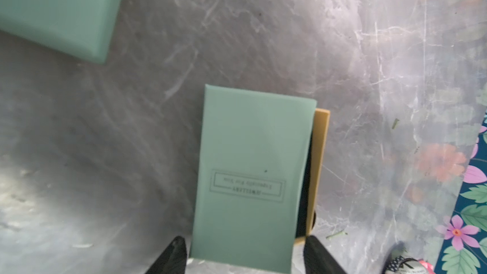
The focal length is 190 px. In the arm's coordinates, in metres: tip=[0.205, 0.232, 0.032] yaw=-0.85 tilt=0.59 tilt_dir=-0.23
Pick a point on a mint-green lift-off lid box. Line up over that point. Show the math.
Mint-green lift-off lid box: pixel (55, 7)
Where the gripper would land: (240, 247)
Error right in the picture ≈ -0.059 m
Error up in the picture ≈ 0.087 m
Picture right, in the arm's axes = (cos(yaw), sin(yaw)) = (cos(-0.85), sin(-0.85)) = (0.660, -0.751)
Picture up, in the arm's axes = (-sin(yaw), cos(yaw)) = (0.751, 0.660)
Move = error right × picture right + error up × picture up = -0.059 × (0.660, -0.751) + 0.087 × (0.751, 0.660) = (0.026, 0.102) m
Target = tip + move = (0.205, 0.232) + (0.026, 0.102) = (0.231, 0.334) m
Length of the move = √(0.026² + 0.102²) = 0.105 m
Lined up before the move (within 0.02 m)? 0.105 ≥ 0.02, so no
